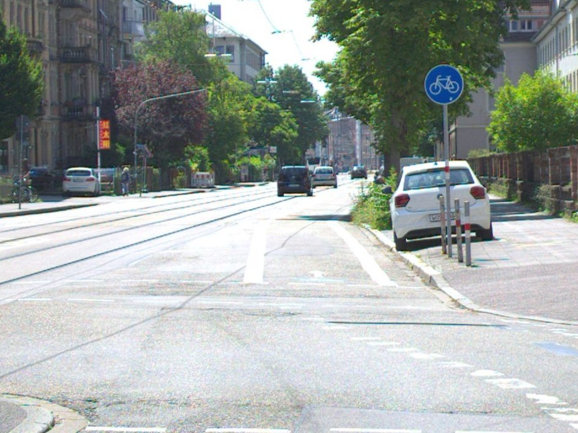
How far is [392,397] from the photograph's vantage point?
45.4 feet

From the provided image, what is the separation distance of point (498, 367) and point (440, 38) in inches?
1518

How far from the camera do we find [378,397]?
13.8 m

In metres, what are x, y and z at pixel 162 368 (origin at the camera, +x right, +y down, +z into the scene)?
(-0.93, 1.11, 15.64)

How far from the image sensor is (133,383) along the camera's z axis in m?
14.5

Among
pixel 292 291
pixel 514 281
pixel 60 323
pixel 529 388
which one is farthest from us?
pixel 514 281

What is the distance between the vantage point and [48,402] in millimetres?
13179

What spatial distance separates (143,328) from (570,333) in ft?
12.8

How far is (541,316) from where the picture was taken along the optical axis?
22.0 meters

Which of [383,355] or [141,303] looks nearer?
[383,355]

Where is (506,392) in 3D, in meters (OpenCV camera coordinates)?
(1.43, 1.15, 13.95)

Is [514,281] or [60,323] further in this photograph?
[514,281]

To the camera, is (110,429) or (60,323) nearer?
(110,429)

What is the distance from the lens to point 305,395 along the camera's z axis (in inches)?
543

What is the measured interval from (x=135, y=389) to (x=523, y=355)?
377 cm

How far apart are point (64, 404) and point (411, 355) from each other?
4282 mm

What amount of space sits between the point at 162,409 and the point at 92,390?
1.11 metres

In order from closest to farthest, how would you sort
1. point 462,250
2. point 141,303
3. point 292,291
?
point 141,303
point 292,291
point 462,250

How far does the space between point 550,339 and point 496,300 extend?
5.84 meters

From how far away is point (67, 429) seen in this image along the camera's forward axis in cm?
1205

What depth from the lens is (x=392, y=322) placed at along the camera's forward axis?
20832 mm

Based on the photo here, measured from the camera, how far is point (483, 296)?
25.1 m

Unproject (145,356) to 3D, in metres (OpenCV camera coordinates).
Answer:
(-1.12, 1.09, 16.72)
